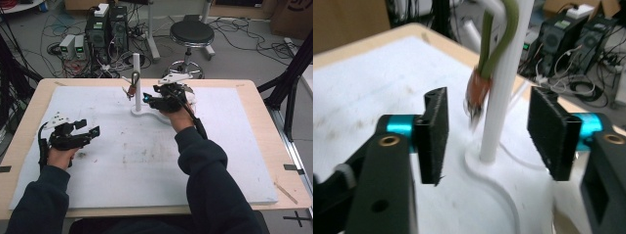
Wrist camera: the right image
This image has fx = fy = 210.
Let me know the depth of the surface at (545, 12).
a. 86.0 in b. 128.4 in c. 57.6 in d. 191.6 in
a. 86.0 in
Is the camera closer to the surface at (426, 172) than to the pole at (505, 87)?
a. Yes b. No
a. Yes
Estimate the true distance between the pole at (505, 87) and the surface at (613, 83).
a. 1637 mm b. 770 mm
a. 1637 mm
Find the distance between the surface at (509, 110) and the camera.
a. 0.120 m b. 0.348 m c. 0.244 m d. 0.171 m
b. 0.348 m
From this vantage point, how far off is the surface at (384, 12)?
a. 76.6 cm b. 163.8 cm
b. 163.8 cm
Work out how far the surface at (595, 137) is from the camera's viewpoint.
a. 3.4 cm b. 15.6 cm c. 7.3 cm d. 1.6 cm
c. 7.3 cm
